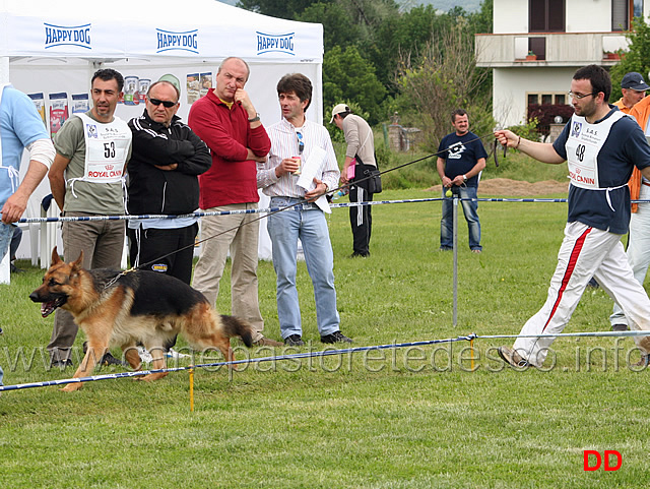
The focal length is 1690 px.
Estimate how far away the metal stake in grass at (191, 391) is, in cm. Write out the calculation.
Edge pixels: (191, 364), (192, 411)
True span ~ 27.0 cm
Span in pixels = sqrt((192 - 191)**2 + (411 - 364)**2) = 47 px
Distance = focal length * true span / span in pixels = 1690 * 27.0 / 47 = 970.9 cm
